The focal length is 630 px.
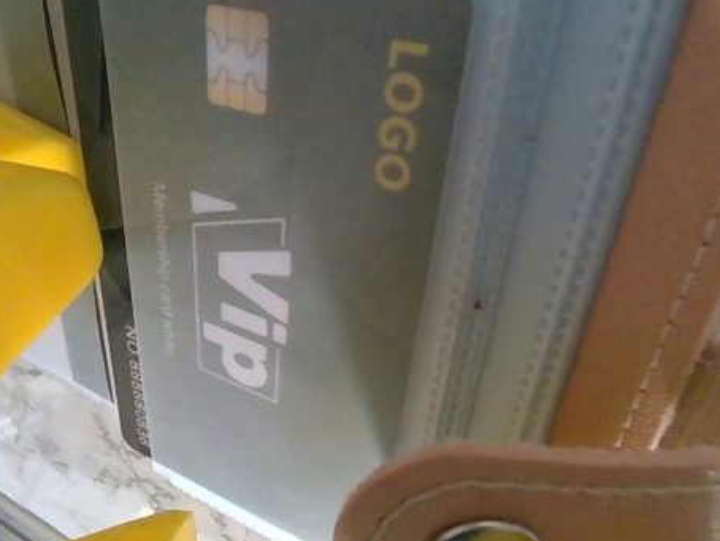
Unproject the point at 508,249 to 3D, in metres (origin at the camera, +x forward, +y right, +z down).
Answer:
(0.067, 0.015, -0.002)

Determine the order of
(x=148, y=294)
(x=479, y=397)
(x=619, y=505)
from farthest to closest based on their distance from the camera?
(x=148, y=294) → (x=479, y=397) → (x=619, y=505)

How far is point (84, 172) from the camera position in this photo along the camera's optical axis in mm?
95

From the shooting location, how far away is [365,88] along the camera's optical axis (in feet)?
0.216

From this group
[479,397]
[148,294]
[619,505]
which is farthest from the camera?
[148,294]

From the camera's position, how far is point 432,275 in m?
0.071

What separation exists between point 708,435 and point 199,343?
0.220 ft

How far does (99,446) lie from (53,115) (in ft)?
0.328

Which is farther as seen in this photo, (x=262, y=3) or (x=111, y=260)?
(x=111, y=260)

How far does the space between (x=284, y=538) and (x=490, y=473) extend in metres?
0.066

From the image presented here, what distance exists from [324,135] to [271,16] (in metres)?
0.014

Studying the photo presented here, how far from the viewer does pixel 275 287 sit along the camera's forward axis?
3.24 inches

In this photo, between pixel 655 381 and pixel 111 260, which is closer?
pixel 655 381

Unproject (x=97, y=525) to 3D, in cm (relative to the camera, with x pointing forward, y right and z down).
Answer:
(18.4, -8.2, 7.9)

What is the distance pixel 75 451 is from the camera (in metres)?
0.171

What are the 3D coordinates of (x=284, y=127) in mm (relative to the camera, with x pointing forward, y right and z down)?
(72, -9, -16)

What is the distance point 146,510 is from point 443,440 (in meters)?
0.114

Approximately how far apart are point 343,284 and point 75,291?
40mm

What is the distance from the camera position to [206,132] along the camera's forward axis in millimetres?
78

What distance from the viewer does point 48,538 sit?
218mm

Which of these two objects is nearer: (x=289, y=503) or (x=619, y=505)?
(x=619, y=505)

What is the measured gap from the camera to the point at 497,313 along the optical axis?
70 millimetres

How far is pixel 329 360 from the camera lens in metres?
0.083
